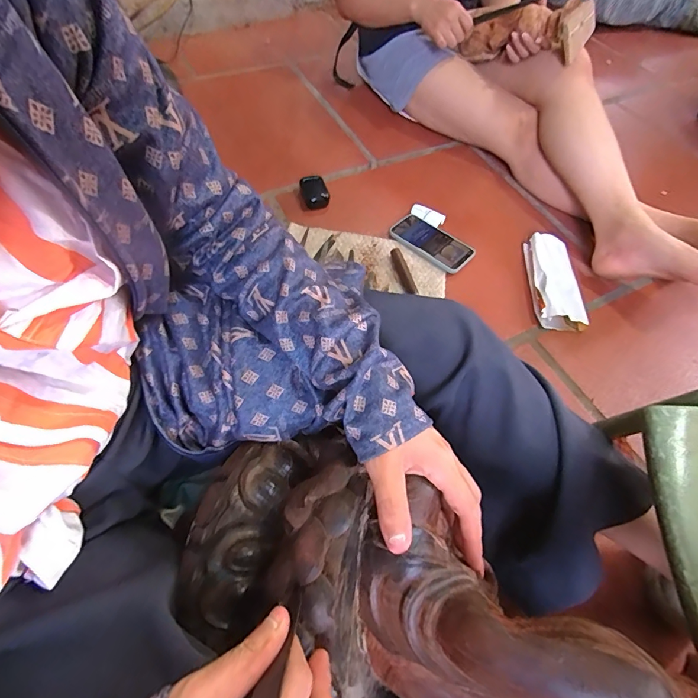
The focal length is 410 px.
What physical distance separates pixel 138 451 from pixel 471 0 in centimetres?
111.5

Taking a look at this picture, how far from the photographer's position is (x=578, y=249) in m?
0.790

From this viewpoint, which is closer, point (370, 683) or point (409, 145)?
point (370, 683)

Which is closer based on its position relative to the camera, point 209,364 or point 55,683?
point 55,683

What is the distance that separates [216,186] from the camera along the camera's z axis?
0.312 metres

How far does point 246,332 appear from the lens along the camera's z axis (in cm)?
36.1

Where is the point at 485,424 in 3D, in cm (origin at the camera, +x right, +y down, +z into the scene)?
(13.3, 7.1, 40.2)

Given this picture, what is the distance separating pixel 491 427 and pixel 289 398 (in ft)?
0.648

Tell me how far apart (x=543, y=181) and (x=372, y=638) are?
0.862 metres

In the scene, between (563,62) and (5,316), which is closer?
(5,316)

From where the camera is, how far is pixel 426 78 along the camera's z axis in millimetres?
863

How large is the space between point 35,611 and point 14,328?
18.5 cm

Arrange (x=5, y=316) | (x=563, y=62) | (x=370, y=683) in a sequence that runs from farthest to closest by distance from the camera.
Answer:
(x=563, y=62) > (x=370, y=683) > (x=5, y=316)

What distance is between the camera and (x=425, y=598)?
0.878ft

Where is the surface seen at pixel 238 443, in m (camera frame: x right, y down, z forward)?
(-0.096, 0.081, 0.366)

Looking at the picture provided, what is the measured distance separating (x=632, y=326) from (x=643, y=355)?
5.9 cm

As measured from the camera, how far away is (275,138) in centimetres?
97.9

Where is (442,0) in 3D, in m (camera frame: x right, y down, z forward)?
(0.184, -0.683, 0.762)

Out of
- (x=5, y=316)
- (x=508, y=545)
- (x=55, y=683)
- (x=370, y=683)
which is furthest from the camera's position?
(x=508, y=545)

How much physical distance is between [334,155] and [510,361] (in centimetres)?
71.7

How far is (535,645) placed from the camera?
232 millimetres

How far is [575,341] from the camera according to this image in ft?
2.247

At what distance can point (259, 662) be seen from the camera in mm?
223
